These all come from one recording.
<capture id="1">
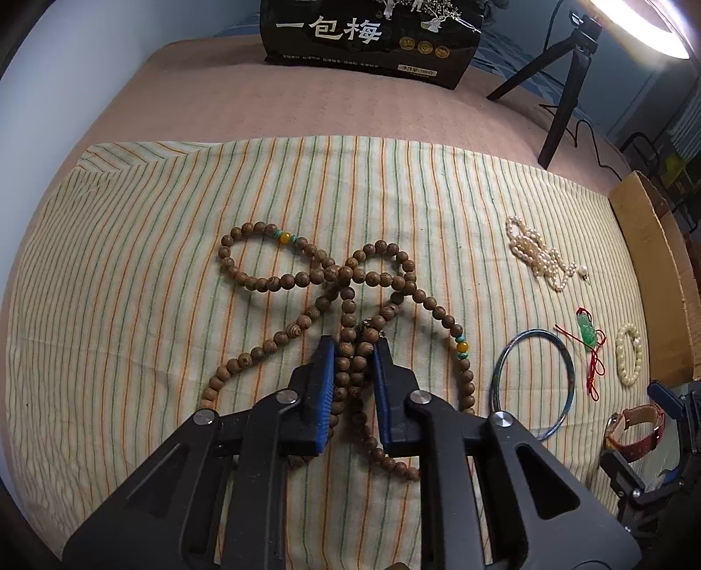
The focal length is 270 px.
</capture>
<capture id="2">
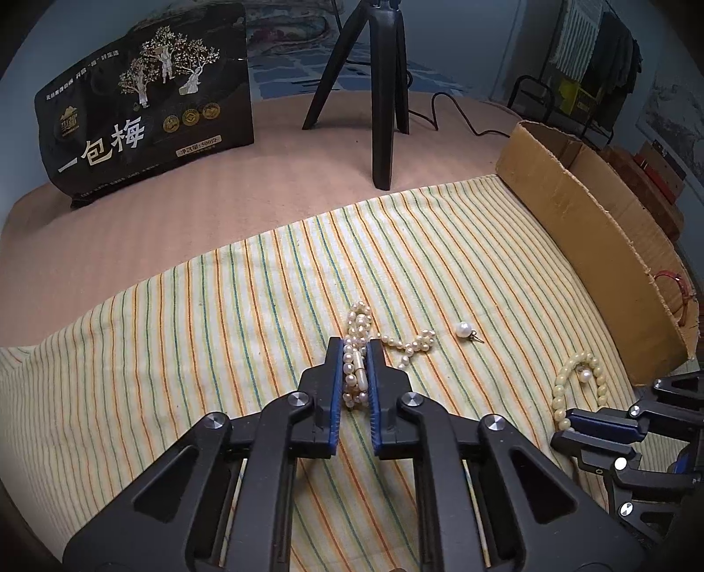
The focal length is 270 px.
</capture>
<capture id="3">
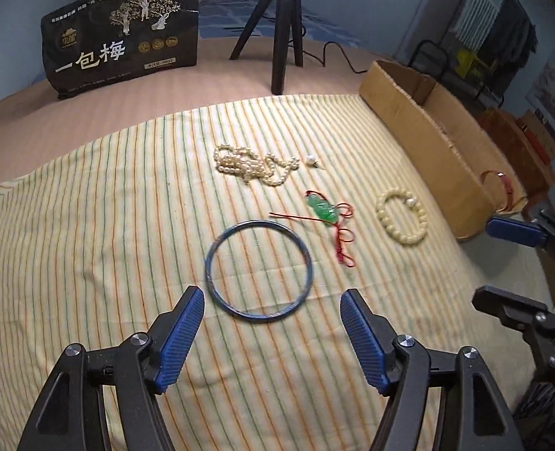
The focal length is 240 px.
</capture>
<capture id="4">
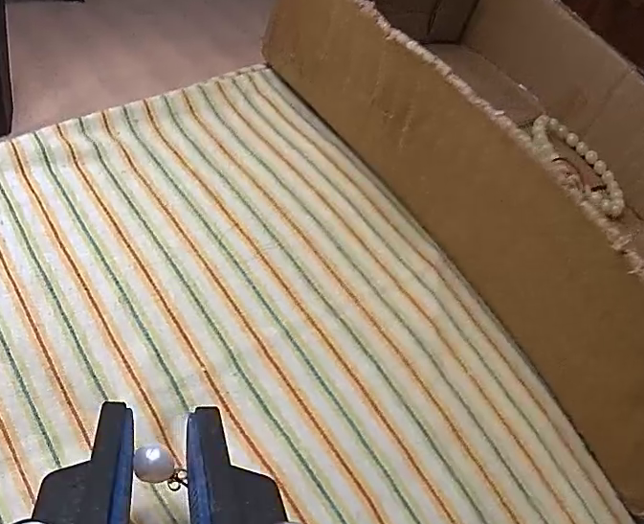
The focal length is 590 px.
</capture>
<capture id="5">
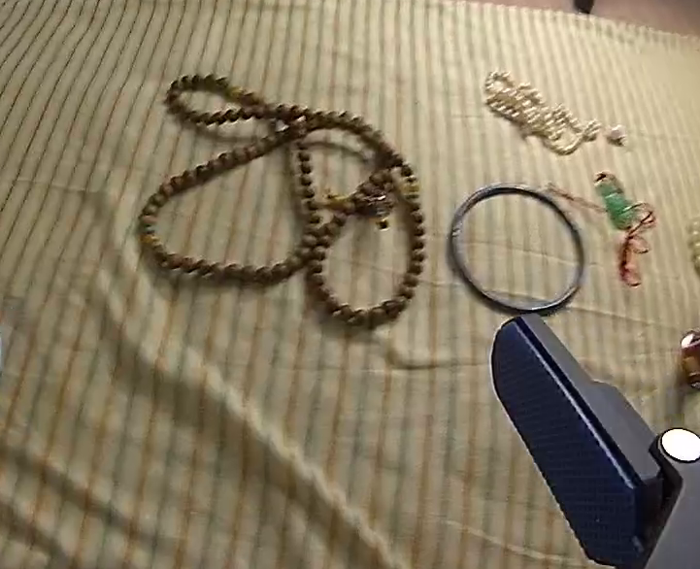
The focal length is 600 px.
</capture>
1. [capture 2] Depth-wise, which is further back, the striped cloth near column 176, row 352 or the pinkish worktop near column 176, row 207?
the pinkish worktop
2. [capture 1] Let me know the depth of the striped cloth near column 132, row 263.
approximately 120 millimeters
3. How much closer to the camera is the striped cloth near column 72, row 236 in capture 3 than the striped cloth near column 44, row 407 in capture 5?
76 millimeters
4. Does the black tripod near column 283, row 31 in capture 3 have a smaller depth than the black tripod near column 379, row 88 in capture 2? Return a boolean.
false
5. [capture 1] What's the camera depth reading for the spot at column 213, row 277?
approximately 125 millimeters
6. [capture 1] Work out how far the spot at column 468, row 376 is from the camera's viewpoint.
approximately 118 millimeters
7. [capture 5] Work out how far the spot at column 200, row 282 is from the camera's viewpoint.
approximately 251 millimeters
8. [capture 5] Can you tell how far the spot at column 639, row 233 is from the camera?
approximately 301 millimeters
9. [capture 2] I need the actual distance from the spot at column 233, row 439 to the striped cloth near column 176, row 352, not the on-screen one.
approximately 74 millimeters
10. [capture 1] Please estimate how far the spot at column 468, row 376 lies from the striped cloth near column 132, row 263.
approximately 194 millimeters
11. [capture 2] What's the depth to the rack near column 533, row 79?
approximately 1082 millimeters
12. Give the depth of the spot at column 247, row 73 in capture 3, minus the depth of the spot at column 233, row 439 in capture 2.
233 millimeters
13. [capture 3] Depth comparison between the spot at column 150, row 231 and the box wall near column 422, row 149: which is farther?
the box wall near column 422, row 149
